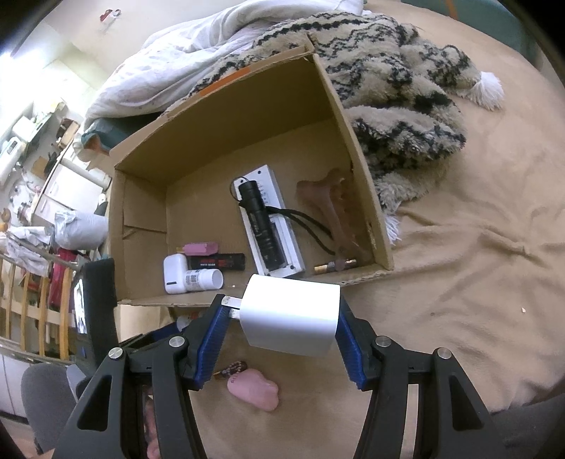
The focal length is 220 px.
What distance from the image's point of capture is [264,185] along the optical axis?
8.81 inches

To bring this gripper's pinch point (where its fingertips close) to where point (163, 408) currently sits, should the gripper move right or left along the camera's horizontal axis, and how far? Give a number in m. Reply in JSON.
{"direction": "left", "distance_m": 0.035}

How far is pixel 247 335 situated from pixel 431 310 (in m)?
0.16

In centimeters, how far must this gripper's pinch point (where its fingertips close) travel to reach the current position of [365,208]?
9.9

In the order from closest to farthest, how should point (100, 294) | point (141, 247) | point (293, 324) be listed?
point (293, 324) < point (100, 294) < point (141, 247)

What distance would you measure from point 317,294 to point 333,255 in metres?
0.12

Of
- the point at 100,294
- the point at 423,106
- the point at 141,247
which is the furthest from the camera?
the point at 141,247

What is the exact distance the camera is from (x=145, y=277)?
25.2 cm

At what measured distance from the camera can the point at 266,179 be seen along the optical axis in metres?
0.22

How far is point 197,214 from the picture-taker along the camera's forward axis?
282 millimetres

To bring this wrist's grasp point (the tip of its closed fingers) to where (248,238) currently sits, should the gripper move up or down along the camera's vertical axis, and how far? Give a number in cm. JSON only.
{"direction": "up", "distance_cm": 4.3}

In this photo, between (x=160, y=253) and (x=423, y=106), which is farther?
(x=160, y=253)

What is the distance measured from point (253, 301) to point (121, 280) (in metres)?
0.22

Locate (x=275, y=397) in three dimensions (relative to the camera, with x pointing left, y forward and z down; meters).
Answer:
(0.005, 0.174, 0.148)

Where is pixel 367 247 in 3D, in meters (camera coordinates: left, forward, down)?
(-0.080, 0.192, 0.002)

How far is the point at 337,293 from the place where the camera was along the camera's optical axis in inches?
3.89

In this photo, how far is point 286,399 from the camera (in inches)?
6.93

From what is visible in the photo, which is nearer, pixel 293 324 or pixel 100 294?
pixel 293 324

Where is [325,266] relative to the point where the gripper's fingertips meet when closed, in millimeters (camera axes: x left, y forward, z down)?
(-41, 78, -16)

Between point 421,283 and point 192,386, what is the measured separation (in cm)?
19.1

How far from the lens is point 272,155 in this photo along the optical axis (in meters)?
0.25

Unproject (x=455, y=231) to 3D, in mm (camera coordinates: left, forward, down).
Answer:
(-168, 160, -13)

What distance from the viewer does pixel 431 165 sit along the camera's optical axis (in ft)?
0.60

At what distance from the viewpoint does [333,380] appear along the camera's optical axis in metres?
0.17

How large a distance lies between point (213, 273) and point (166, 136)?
0.562ft

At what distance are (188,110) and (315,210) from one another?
0.554ft

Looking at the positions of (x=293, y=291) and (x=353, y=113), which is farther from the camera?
(x=353, y=113)
